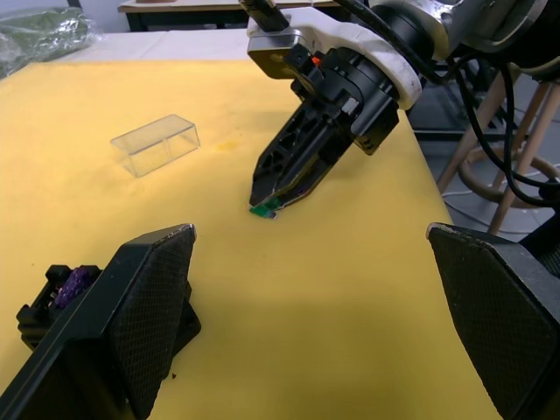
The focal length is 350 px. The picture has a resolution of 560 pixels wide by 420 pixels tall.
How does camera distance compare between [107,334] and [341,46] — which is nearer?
[107,334]

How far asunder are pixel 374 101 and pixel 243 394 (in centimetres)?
16.7

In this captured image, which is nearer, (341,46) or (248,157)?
(341,46)

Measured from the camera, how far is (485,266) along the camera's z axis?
75 millimetres

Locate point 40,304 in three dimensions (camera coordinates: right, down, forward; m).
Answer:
(-0.108, 0.043, 0.152)

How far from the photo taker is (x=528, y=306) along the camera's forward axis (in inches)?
2.43

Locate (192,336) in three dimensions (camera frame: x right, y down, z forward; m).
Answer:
(-0.043, 0.062, 0.165)

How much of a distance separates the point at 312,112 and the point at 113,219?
0.156 m

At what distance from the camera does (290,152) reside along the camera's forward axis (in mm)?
209

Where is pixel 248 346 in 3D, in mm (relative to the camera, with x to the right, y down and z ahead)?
(-16, 65, 162)

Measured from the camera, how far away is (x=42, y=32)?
55.8 cm

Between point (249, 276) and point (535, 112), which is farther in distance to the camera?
point (535, 112)

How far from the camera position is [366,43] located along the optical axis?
19.6 centimetres

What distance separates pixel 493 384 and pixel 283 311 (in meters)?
0.113

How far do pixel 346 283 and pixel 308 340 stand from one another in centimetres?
4.0

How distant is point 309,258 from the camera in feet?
0.663

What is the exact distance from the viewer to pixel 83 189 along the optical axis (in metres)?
0.268

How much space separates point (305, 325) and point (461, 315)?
9.4 centimetres

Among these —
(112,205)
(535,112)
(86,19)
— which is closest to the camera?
(112,205)

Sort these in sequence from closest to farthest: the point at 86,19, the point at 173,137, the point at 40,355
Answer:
the point at 40,355 → the point at 173,137 → the point at 86,19

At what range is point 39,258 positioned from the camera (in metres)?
0.216

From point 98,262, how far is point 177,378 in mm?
99

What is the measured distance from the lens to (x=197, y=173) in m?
0.278
